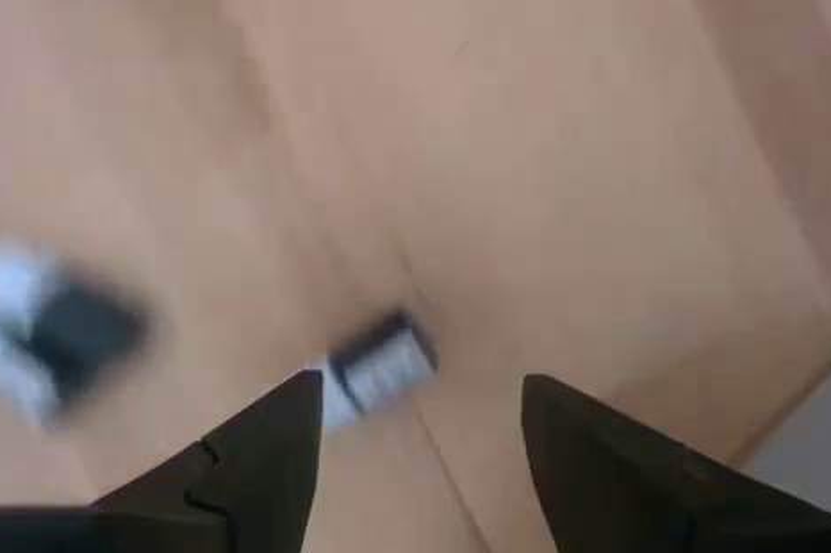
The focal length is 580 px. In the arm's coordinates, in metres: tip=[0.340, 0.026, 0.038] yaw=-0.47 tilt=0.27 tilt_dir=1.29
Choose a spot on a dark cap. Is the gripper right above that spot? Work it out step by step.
Dark cap: at (378, 363)
Where the gripper would land: (428, 353)
Gap right in the picture ≈ -0.012 m
Gap up in the picture ≈ -0.001 m
Picture right, in the arm's axes = (cos(yaw), sin(yaw)) = (cos(-0.47), sin(-0.47)) = (0.892, -0.453)
Picture up, in the arm's axes = (-sin(yaw), cos(yaw)) = (0.453, 0.892)
Move = gap right × picture right + gap up × picture up = -0.012 × (0.892, -0.453) + (-0.001) × (0.453, 0.892) = (-0.011, 0.005) m
New position = tip + move = (0.340, 0.026) + (-0.011, 0.005) = (0.329, 0.031) m
Length of the move = √((-0.011)² + 0.005²) = 0.012 m
Lined up (within 0.02 m)? 0.012 < 0.02, so yes
